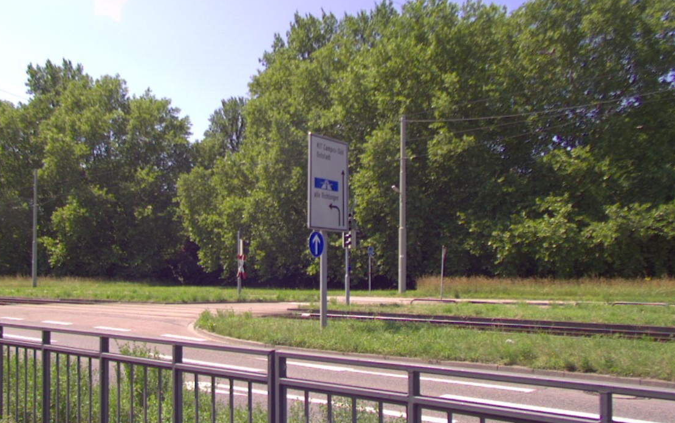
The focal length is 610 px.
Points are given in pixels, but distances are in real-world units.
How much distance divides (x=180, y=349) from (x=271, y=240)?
35.6 metres

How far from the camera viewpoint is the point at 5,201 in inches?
2369

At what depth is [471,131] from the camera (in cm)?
4709

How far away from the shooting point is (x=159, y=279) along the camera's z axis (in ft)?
222

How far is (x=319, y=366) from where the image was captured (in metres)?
10.7

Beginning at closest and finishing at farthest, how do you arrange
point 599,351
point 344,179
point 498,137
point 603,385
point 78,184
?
point 603,385 → point 599,351 → point 344,179 → point 498,137 → point 78,184

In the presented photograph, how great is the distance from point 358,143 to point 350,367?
137 ft

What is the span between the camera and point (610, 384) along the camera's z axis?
9.76m

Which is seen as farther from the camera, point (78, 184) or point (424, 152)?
point (78, 184)

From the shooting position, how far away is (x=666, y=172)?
42604mm

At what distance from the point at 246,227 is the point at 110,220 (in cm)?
3204

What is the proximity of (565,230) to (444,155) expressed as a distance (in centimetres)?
866

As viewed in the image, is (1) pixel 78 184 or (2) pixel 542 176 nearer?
(2) pixel 542 176

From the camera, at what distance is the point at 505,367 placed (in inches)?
412

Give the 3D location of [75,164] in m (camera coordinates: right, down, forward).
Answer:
(-29.40, -5.25, 64.92)

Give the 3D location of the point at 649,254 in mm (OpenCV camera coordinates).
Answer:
(18871, 2727, 41099)

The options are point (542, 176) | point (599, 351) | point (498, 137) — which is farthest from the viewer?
point (498, 137)

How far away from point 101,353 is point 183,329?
5.60m

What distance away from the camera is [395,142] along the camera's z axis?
141 feet

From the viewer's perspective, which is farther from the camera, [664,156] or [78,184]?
[78,184]

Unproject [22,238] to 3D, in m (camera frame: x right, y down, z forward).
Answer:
(-33.77, 2.65, 60.65)

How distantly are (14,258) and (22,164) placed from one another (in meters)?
11.8

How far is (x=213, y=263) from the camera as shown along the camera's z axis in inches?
2083
